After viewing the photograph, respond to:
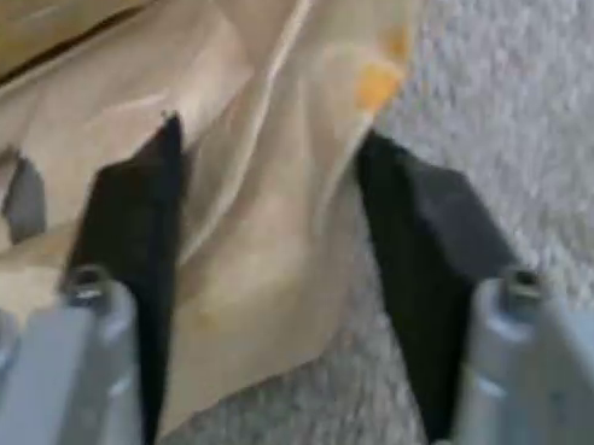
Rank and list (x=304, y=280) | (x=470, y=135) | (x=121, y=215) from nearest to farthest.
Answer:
1. (x=121, y=215)
2. (x=304, y=280)
3. (x=470, y=135)

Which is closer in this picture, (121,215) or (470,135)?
(121,215)

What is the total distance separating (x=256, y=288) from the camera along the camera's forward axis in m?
0.13

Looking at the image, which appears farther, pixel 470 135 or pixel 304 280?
pixel 470 135

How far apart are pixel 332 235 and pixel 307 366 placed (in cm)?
2.5

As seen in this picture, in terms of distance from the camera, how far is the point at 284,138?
13.6 centimetres

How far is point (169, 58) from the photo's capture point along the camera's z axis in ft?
0.49

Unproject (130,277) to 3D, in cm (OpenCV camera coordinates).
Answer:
(-2.6, 0.6, 9.0)

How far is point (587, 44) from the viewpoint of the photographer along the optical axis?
0.17 metres

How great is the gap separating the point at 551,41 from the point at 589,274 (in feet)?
0.16

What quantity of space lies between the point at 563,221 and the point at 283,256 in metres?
0.07

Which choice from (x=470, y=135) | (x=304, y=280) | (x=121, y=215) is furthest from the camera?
(x=470, y=135)

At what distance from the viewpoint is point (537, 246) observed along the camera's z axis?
153mm

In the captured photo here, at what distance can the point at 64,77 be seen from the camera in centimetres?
14.6

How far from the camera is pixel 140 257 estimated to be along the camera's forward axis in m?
0.09

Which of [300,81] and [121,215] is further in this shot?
[300,81]

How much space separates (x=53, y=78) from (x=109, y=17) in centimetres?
1.9

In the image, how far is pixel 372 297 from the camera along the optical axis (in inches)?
5.79

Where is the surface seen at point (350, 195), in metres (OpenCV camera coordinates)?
(0.012, -0.005, 0.137)

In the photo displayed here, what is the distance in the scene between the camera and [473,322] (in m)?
0.09

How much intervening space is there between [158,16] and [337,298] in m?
0.07

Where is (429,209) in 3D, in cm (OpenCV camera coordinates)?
(2.2, -0.2, 10.6)
